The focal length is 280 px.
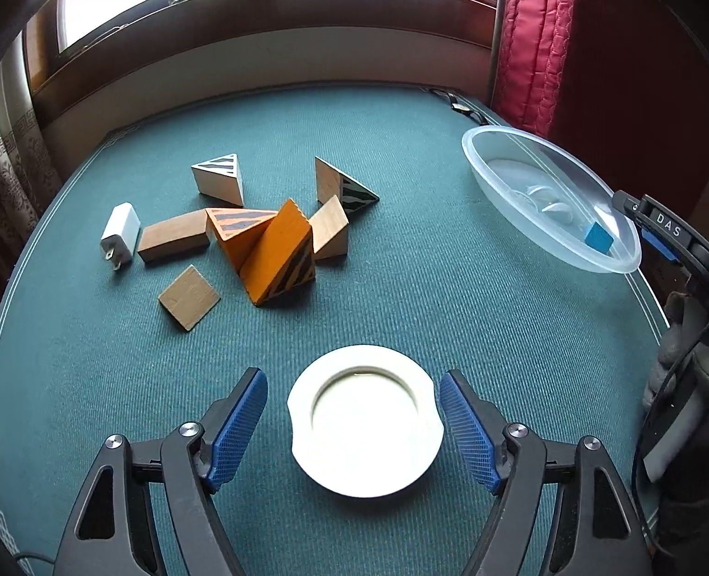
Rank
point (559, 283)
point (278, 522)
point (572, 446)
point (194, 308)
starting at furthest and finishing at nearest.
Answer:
point (559, 283), point (194, 308), point (278, 522), point (572, 446)

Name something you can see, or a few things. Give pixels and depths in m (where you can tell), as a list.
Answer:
- white round dish [366,420]: 0.111 m
- bowl [495,169]
- orange striped wedge [279,254]: 0.151 m
- white charger plug [120,231]: 0.158 m

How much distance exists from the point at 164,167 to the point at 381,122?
27.6 cm

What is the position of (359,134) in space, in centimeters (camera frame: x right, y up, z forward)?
(0.6, 18.0, 29.8)

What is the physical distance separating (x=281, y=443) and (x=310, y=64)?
589 millimetres

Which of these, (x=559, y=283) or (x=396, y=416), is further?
(x=559, y=283)

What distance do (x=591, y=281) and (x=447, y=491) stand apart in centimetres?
21.6

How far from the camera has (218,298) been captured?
0.529 feet

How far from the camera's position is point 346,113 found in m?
0.338

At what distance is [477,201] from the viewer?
234 millimetres

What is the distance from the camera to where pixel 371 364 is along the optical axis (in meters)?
0.123

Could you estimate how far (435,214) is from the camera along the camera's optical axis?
0.217 m

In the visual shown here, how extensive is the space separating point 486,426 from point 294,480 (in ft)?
0.296

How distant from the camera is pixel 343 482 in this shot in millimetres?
92

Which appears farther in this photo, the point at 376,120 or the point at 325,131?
the point at 376,120

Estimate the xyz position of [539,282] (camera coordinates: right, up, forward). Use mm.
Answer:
(141, 6, 185)

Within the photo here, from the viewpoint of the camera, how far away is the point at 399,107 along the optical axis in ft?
1.209

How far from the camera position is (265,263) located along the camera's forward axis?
0.158m
